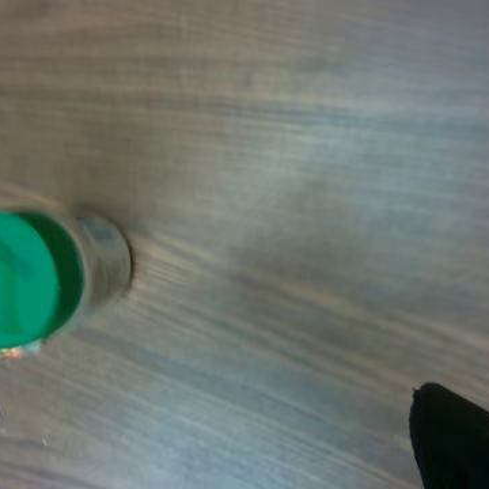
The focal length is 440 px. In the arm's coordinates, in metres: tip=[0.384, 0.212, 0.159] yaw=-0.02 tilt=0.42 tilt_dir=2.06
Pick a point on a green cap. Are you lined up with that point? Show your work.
Green cap: pixel (11, 273)
Where the gripper would land: (272, 285)
Error right in the picture ≈ -0.109 m
Error up in the picture ≈ 0.014 m
Picture right, in the arm's axes = (cos(yaw), sin(yaw)) = (cos(-0.02), sin(-0.02)) = (1.000, -0.020)
Picture up, in the arm's axes = (-sin(yaw), cos(yaw)) = (0.020, 1.000)
Move = error right × picture right + error up × picture up = -0.109 × (1.000, -0.020) + 0.014 × (0.020, 1.000) = (-0.109, 0.016) m
Target = tip + move = (0.384, 0.212) + (-0.109, 0.016) = (0.275, 0.228) m
Distance to move = √((-0.109)² + 0.016²) = 0.110 m
Lined up (within 0.02 m)? 0.110 ≥ 0.02, so no
